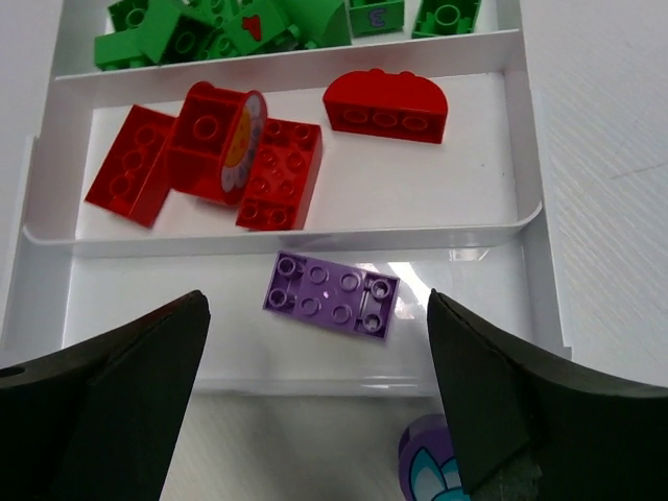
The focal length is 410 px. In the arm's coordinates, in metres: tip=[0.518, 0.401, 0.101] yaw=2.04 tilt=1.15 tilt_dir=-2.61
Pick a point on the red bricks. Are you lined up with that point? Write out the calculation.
Red bricks: pixel (210, 158)
Going straight down, the gripper lands at: (334, 317)
Error right in the picture ≈ -0.059 m
Error up in the picture ≈ 0.075 m
Picture right, in the arm's axes = (cos(yaw), sin(yaw)) = (cos(2.04), sin(2.04)) = (-0.452, 0.892)
Picture up, in the arm's axes = (-sin(yaw), cos(yaw)) = (-0.892, -0.452)
Move = error right × picture right + error up × picture up = -0.059 × (-0.452, 0.892) + 0.075 × (-0.892, -0.452) = (-0.040, -0.087) m
New position = tip + move = (0.518, 0.401) + (-0.040, -0.087) = (0.478, 0.314) m
Length of the move = √((-0.040)² + (-0.087)²) = 0.096 m
Lined up (within 0.02 m)? 0.096 ≥ 0.02, so no
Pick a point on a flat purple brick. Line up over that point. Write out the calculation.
Flat purple brick: pixel (331, 294)
Going straight down, the gripper lands at: (334, 317)
Error right in the picture ≈ -0.002 m
Error up in the picture ≈ 0.011 m
Picture right, in the arm's axes = (cos(yaw), sin(yaw)) = (cos(2.04), sin(2.04)) = (-0.452, 0.892)
Picture up, in the arm's axes = (-sin(yaw), cos(yaw)) = (-0.892, -0.452)
Move = error right × picture right + error up × picture up = -0.002 × (-0.452, 0.892) + 0.011 × (-0.892, -0.452) = (-0.009, -0.007) m
New position = tip + move = (0.518, 0.401) + (-0.009, -0.007) = (0.509, 0.394) m
Length of the move = √((-0.009)² + (-0.007)²) = 0.011 m
Lined up to begin with (within 0.02 m)? 0.011 < 0.02, so yes
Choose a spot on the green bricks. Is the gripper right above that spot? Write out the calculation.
Green bricks: pixel (207, 29)
Going straight down, the gripper lands at: (334, 317)
Error right in the picture ≈ -0.076 m
Error up in the picture ≈ 0.168 m
Picture right, in the arm's axes = (cos(yaw), sin(yaw)) = (cos(2.04), sin(2.04)) = (-0.452, 0.892)
Picture up, in the arm's axes = (-sin(yaw), cos(yaw)) = (-0.892, -0.452)
Move = error right × picture right + error up × picture up = -0.076 × (-0.452, 0.892) + 0.168 × (-0.892, -0.452) = (-0.116, -0.144) m
New position = tip + move = (0.518, 0.401) + (-0.116, -0.144) = (0.402, 0.257) m
Length of the move = √((-0.116)² + (-0.144)²) = 0.185 m
Lined up (within 0.02 m)? 0.185 ≥ 0.02, so no
